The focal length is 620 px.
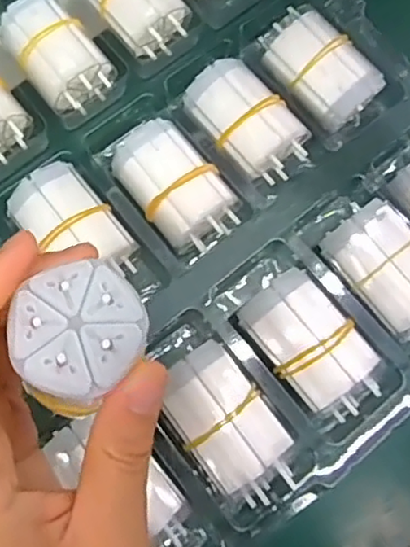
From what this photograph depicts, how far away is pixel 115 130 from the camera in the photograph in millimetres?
335

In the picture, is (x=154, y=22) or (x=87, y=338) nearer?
(x=87, y=338)

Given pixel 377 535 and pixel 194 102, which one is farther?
pixel 377 535

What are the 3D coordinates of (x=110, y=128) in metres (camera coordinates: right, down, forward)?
(-0.053, -0.081, 0.335)

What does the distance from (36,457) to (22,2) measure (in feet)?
0.726

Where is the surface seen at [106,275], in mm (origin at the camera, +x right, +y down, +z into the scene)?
(-29, 0, 181)

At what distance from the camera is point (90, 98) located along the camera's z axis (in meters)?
0.321

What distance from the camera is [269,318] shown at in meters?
0.285

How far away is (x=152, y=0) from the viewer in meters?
0.311

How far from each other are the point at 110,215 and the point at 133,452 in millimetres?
134

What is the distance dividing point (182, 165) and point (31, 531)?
0.564 feet

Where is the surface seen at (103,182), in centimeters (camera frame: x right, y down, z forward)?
(-5.1, -4.5, 30.2)

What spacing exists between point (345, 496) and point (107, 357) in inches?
13.17

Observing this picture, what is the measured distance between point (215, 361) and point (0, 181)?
14.7cm

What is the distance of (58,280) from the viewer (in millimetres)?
179

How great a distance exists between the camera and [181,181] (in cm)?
28.9

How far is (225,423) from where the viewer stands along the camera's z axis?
0.884ft

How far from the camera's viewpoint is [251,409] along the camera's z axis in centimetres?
27.5

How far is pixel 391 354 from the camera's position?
0.977 ft

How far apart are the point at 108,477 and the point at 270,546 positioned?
0.303 m

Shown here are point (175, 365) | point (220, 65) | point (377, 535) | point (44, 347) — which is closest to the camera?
point (44, 347)

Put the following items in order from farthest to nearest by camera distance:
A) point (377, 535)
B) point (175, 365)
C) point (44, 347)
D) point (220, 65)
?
point (377, 535) > point (220, 65) > point (175, 365) > point (44, 347)

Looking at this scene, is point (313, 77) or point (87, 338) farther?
point (313, 77)
